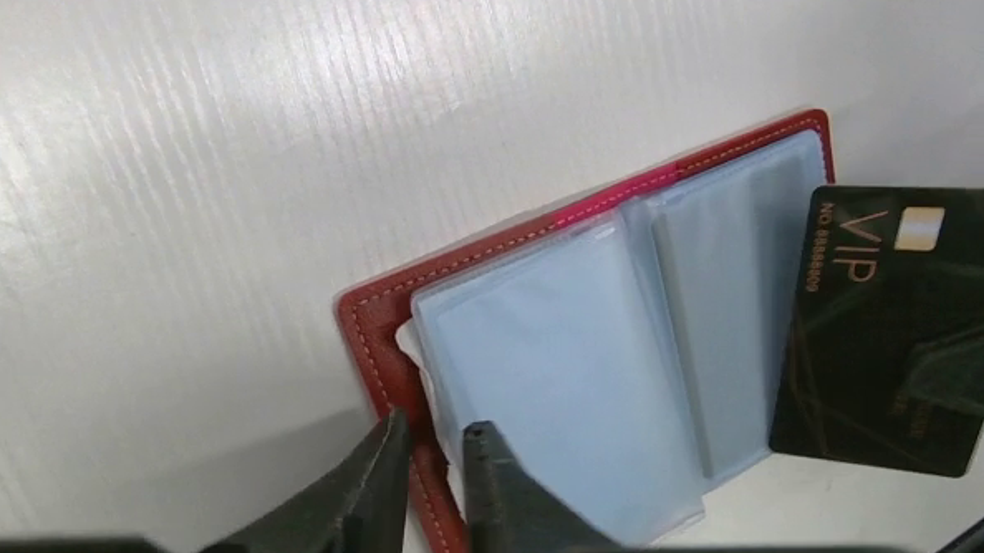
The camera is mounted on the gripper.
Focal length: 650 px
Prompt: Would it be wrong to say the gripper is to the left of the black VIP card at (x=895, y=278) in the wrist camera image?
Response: No.

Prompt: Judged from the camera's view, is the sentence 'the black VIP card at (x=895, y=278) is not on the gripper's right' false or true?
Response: False.

